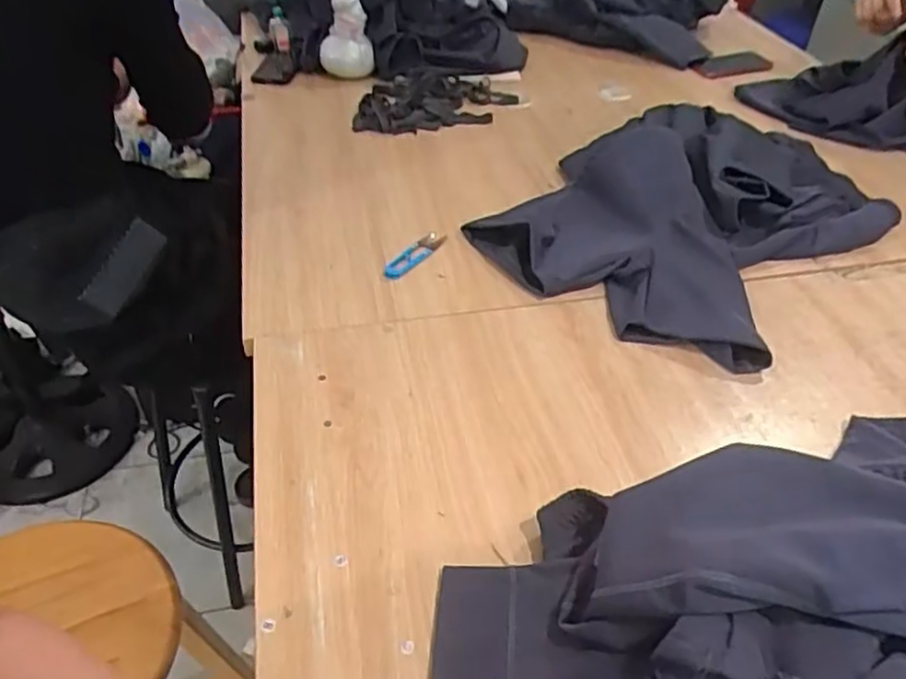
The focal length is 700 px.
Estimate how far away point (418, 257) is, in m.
0.92
